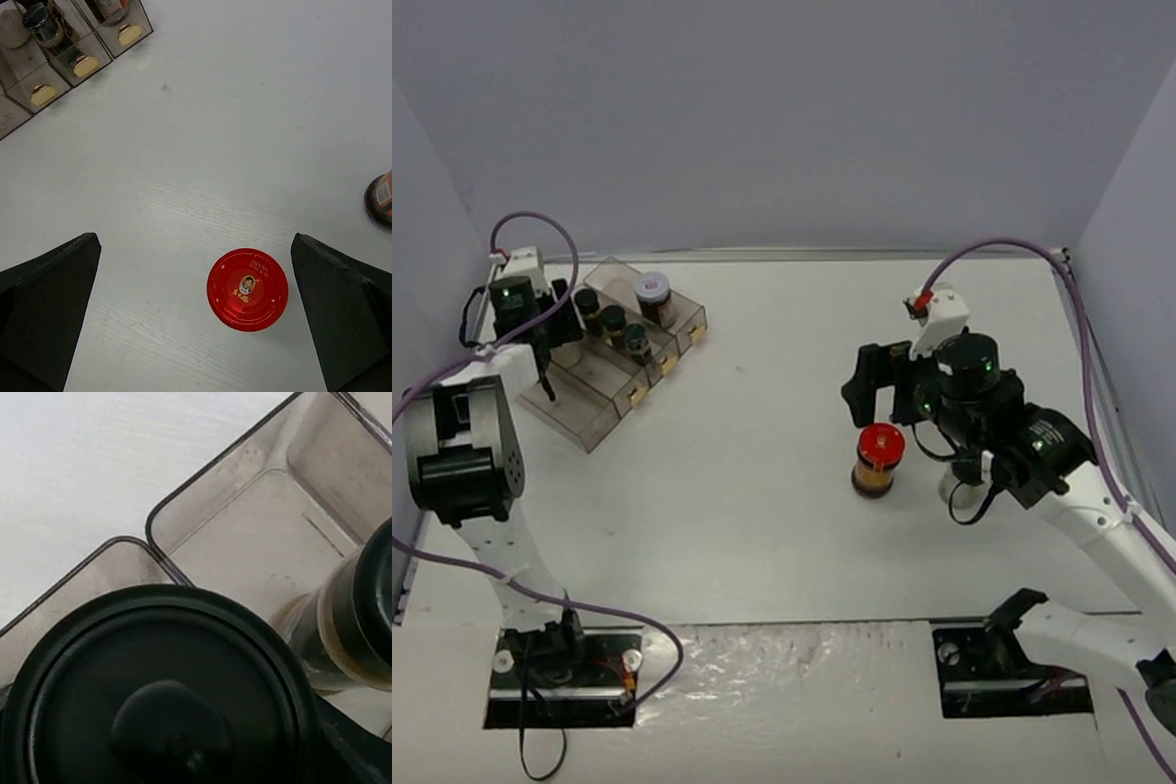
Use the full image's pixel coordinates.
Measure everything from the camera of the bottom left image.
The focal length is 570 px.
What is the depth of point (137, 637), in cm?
10.2
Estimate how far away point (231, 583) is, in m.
0.227
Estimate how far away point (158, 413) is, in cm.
23.9
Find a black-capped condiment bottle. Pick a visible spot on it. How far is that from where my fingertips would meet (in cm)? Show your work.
Where the fingertips would meet: pixel (160, 700), depth ≈ 14.9 cm
Black-capped condiment bottle: pixel (158, 749), depth ≈ 8.4 cm
Forward = object depth − fingertip depth = 8.4 − 14.9 = -6.5 cm
Right of the fingertips ≈ 0.2 cm
Down from the fingertips ≈ 0.0 cm
Straight-line distance = √(forward² + right² + down²) = √((-6.5)² + 0.2² + 0.0²) = 6.5 cm
